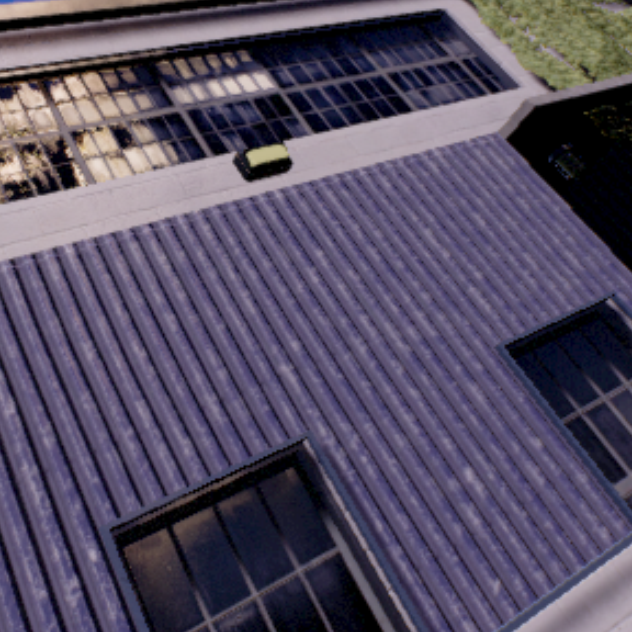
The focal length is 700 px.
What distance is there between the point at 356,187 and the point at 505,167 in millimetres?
1870

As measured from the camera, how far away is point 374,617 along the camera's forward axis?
16.1 ft

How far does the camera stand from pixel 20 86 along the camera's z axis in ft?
19.2

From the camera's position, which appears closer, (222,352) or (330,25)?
(222,352)

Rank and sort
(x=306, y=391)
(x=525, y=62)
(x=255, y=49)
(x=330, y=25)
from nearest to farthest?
(x=306, y=391), (x=255, y=49), (x=330, y=25), (x=525, y=62)

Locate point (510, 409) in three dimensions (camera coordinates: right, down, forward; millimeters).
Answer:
(1396, 634, 6016)

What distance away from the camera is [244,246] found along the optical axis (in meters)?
5.78

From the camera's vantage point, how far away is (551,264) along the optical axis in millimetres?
7105

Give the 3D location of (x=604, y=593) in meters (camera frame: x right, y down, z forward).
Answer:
(1.78, 1.72, 5.53)

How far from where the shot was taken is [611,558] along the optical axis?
5.62m

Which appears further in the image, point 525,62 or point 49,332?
point 525,62

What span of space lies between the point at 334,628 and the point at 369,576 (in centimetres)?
39

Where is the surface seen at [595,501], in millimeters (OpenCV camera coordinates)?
(1893, 1229, 5890)

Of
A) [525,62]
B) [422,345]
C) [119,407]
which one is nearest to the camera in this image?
[119,407]

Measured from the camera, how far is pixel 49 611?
3.97 m

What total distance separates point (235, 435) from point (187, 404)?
1.24 feet

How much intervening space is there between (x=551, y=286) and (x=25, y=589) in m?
5.06

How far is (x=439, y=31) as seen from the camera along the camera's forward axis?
8.96 meters

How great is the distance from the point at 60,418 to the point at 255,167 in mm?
2767

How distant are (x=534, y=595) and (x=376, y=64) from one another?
5432 millimetres

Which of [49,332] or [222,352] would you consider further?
[222,352]

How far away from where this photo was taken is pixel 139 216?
5.50 m

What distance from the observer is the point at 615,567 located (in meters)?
5.67
